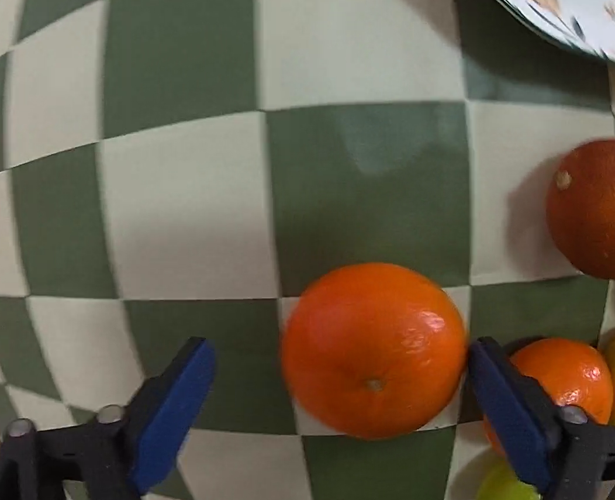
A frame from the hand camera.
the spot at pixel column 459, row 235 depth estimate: 13.5 cm
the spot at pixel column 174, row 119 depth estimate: 13.8 cm
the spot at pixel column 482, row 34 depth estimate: 11.5 cm
